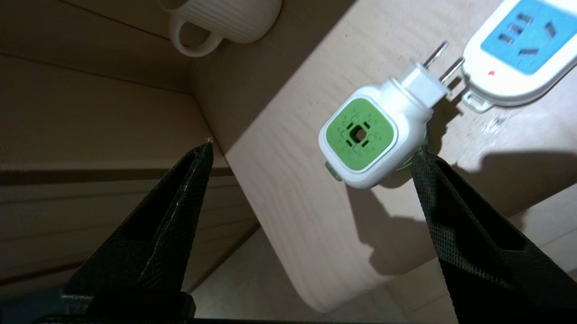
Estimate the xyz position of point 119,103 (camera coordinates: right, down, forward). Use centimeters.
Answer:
(-17.4, -6.4, 29.8)

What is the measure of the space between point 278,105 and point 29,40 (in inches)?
9.04

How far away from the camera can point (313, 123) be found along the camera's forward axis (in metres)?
0.284

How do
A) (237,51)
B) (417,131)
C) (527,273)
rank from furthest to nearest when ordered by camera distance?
(237,51) → (417,131) → (527,273)

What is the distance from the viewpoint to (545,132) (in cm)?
17.9

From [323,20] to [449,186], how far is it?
229mm

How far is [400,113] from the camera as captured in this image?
15.5 centimetres

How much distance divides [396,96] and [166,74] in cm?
31.8

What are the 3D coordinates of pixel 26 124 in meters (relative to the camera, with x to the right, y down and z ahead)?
(-0.200, -0.031, 0.221)

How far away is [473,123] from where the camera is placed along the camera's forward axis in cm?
20.2

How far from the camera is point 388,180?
0.783ft

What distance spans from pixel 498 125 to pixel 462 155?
28 millimetres

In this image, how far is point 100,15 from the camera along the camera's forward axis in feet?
0.944

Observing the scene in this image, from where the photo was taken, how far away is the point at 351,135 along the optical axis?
171 mm

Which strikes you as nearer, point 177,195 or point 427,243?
point 177,195

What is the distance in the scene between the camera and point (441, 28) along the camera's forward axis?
8.38 inches

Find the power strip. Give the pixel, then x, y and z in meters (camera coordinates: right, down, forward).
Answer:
(518, 59), at (0.130, -0.060, 0.164)

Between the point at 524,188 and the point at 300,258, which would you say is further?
the point at 300,258
